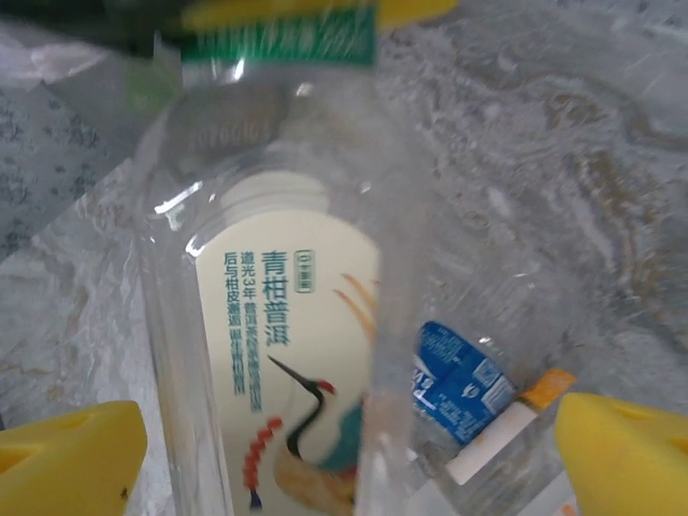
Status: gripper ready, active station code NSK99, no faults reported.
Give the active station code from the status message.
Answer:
NSK99
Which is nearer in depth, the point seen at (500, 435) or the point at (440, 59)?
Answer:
point seen at (500, 435)
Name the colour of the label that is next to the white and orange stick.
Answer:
Blue
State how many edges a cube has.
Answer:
12
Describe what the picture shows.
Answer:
A clear plastic bottle with an illustrated label is seen close up between yellow gripper fingers, with other litter-like items on a marble-patterned surface behind it.
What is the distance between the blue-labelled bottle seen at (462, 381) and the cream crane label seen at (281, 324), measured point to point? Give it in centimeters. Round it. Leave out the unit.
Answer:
19
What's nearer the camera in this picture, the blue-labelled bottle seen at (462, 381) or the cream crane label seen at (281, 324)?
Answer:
cream crane label
